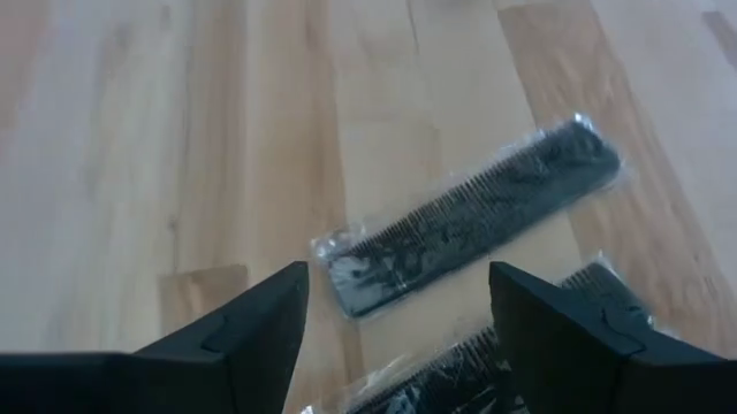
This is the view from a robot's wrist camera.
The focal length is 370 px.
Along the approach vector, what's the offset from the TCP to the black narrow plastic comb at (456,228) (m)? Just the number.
0.04

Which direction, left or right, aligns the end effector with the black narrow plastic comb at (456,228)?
right

